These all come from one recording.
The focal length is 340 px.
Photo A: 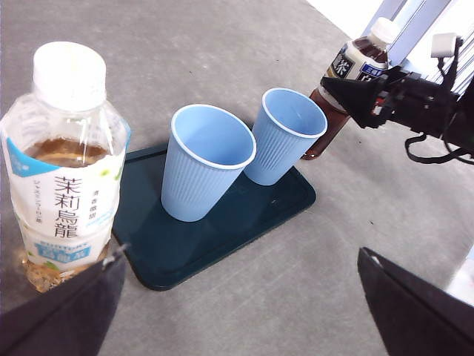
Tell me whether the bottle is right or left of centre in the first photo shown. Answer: left
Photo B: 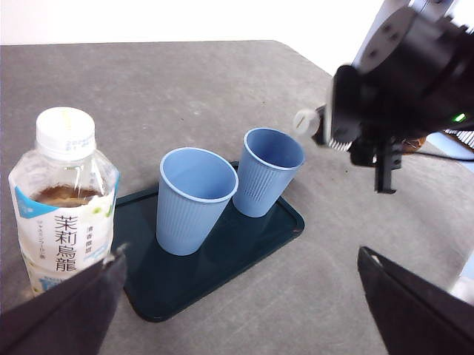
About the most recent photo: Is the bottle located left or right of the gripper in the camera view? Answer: left
